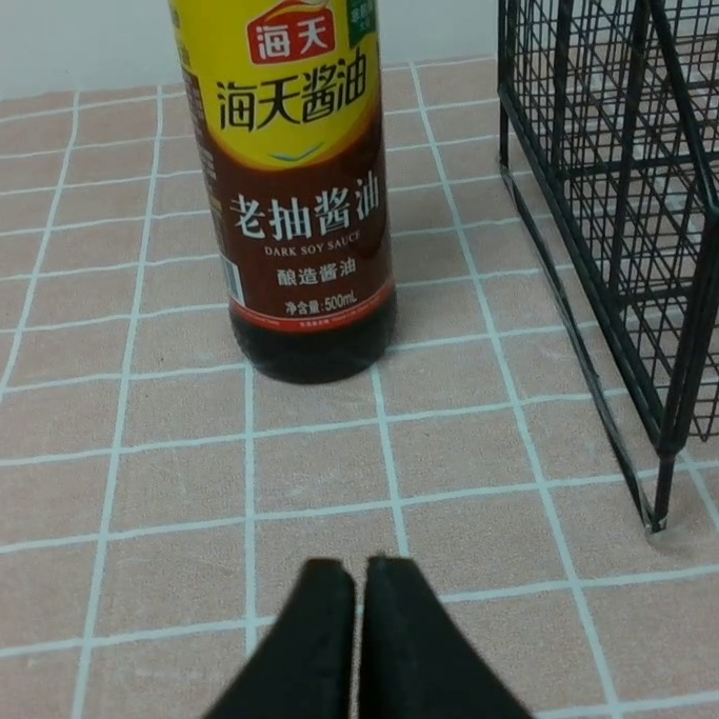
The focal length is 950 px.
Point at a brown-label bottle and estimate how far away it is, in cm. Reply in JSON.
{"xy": [302, 212], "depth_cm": 32.2}
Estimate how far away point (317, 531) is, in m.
0.322
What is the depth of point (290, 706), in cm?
8.0
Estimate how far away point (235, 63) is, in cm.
28.2
